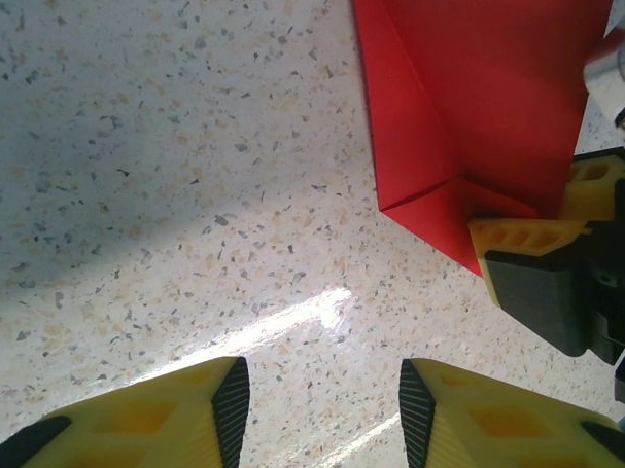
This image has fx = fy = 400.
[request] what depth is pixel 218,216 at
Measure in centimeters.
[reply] That's 14.0cm.
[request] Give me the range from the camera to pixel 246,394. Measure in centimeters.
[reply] It's about 9.3cm away.
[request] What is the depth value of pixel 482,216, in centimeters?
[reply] I'd estimate 19.6cm.
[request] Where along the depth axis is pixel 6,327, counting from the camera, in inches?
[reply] Close to 4.6in.
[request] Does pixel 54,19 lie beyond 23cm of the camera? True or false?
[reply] False
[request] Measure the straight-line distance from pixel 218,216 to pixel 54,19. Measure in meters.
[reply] Roughly 0.073m.
